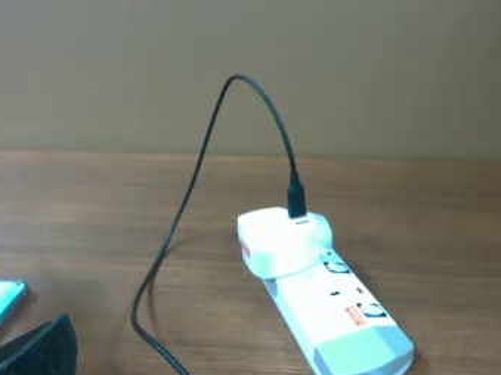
Q: Left of the end effector or right of it, where's the socket @ 327,304?
A: Right.
Q: What distance is the socket @ 327,304 from the camera at? A rough figure will do. Spell it out.
A: Thirty-four centimetres.
